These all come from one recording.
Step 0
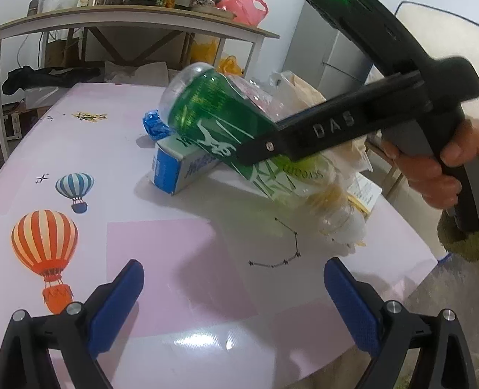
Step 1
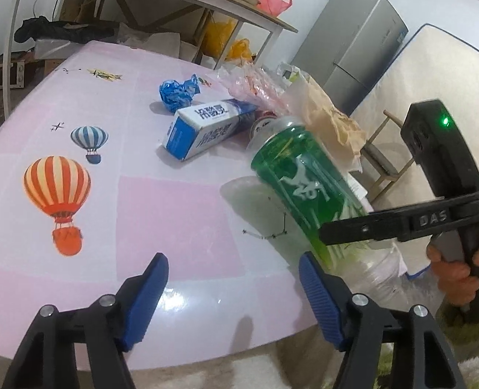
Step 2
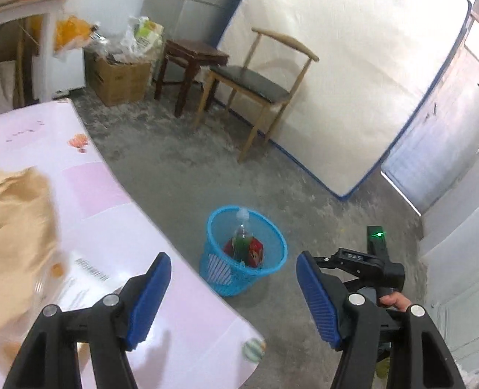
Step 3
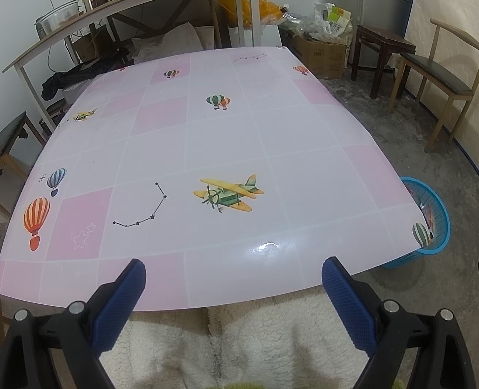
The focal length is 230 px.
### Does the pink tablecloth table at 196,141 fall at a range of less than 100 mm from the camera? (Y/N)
N

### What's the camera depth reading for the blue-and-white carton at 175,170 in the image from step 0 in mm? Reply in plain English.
Relative to the camera, the blue-and-white carton at 175,170 in the image from step 0 sits at a depth of 200 mm.

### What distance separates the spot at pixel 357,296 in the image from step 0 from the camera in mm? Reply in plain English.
The depth of the spot at pixel 357,296 in the image from step 0 is 79 mm.

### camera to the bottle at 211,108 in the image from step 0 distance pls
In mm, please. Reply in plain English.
Relative to the camera, the bottle at 211,108 in the image from step 0 sits at a depth of 171 mm.

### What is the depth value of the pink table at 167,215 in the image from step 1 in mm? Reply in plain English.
The estimated depth of the pink table at 167,215 in the image from step 1 from the camera is 176 mm.

